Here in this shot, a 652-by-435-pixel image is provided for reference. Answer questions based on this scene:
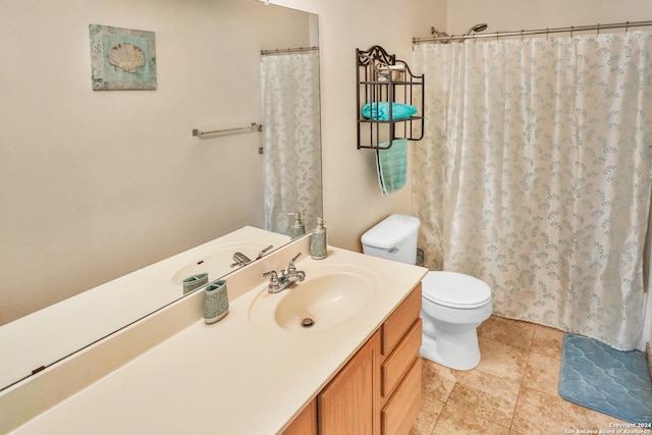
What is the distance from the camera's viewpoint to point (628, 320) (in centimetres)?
238

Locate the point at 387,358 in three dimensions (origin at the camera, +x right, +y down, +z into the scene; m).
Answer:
(0.21, 0.48, 1.38)

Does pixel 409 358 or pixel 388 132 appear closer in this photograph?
pixel 409 358

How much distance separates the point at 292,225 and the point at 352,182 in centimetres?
55

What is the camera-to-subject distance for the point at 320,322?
147cm

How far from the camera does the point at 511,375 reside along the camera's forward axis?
7.31ft

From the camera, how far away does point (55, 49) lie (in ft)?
2.95

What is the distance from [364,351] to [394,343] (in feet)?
0.85

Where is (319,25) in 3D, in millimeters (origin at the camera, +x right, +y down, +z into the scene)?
(-29, -830, 1743)

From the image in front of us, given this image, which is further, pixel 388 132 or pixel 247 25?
pixel 388 132

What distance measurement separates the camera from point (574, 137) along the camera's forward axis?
2379mm

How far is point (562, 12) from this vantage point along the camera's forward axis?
2.72 metres

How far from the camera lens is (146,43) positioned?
1.09 meters

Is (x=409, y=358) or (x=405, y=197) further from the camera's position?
(x=405, y=197)

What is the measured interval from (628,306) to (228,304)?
92.8 inches

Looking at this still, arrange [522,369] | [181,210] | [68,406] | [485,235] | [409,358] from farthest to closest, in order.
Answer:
[485,235]
[522,369]
[409,358]
[181,210]
[68,406]

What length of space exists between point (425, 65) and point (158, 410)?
2.51 meters

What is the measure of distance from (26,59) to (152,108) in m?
0.30

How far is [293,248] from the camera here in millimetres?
1709

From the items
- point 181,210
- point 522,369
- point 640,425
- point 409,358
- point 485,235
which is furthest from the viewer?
point 485,235

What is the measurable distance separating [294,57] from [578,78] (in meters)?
1.70

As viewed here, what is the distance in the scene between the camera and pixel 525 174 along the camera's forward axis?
2.55m

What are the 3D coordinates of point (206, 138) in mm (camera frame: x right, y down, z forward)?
(-387, -257, 1299)
